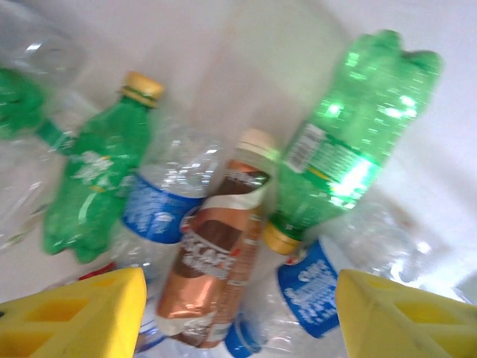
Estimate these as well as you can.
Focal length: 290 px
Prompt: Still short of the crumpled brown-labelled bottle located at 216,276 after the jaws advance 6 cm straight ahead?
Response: yes

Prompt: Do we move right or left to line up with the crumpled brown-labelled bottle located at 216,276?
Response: left

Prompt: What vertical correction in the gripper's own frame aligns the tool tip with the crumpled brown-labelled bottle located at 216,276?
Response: 7.8 cm down

